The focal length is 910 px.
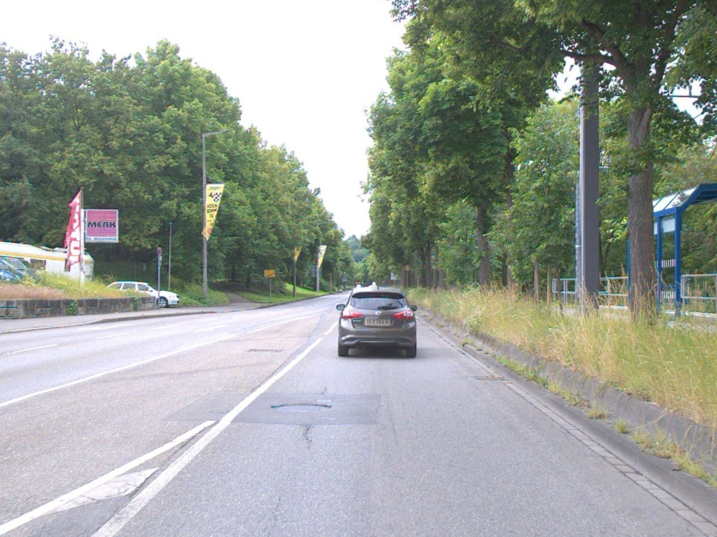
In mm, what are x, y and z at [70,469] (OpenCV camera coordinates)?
(-2322, 1550, 7458)

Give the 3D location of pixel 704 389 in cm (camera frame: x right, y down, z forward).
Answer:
(299, 99, 771)

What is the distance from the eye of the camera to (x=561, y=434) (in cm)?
969

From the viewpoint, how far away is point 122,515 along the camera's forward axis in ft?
20.2

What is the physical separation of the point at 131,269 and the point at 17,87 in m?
13.7

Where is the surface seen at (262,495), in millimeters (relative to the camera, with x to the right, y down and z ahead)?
(-717, 1619, 6848)

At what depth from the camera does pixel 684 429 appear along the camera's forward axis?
8119 mm

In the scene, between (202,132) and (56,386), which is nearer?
(56,386)

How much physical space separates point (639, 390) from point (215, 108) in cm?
5886

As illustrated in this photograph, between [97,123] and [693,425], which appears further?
[97,123]

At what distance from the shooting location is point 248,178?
77.8 metres

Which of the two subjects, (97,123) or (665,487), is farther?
(97,123)

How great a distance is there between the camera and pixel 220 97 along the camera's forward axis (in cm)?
7918

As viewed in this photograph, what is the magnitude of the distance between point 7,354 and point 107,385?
6.40 meters

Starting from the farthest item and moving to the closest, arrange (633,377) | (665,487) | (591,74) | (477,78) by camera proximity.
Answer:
(477,78) > (591,74) > (633,377) > (665,487)

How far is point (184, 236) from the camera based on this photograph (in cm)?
6604

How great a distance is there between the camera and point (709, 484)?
647 centimetres

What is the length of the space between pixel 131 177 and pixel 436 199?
25.6 metres

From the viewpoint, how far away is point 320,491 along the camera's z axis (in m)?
6.89

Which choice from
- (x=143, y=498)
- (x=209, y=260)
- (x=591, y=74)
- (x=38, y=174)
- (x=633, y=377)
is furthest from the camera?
(x=209, y=260)

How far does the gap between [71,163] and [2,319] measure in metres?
25.9

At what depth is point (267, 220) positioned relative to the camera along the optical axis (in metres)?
80.4

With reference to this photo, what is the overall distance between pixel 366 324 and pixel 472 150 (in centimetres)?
1258
